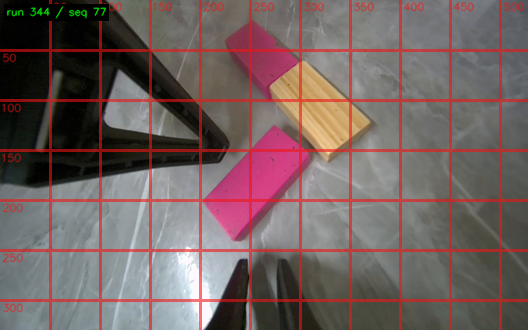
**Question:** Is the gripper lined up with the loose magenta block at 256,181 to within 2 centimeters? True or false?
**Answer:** false

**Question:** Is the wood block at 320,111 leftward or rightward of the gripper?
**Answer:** right

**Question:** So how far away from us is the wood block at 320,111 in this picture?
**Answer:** 10.9 centimeters

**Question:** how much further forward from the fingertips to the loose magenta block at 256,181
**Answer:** 2.5 centimeters

